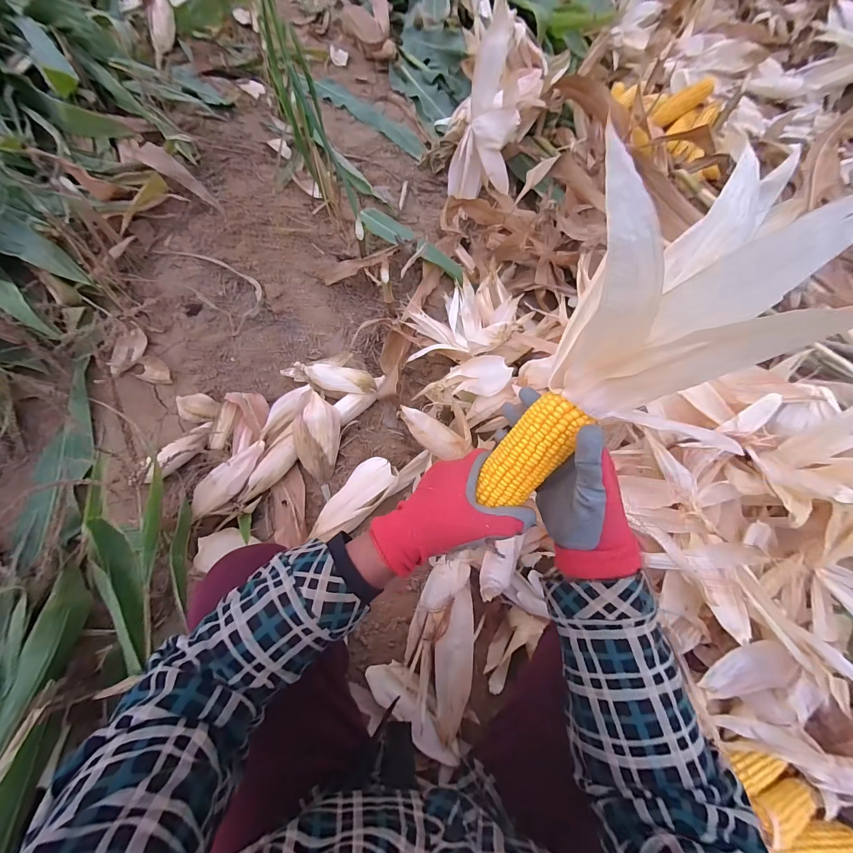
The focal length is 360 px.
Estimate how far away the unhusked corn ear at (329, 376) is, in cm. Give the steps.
Endpoints: (281, 371), (374, 392)
Real size ~ 22.5 cm
Apparent size = sqrt((374 - 281)**2 + (392 - 371)**2) = 95 px
Distance = focal length * real size / apparent size = 360 * 22.5 / 95 = 85.3 cm
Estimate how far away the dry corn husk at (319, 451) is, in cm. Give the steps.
Endpoints: (324, 399), (324, 496)
Real size ~ 21.5 cm
Apparent size = 496 - 399 = 97 px
Distance = focal length * real size / apparent size = 360 * 21.5 / 97 = 79.8 cm
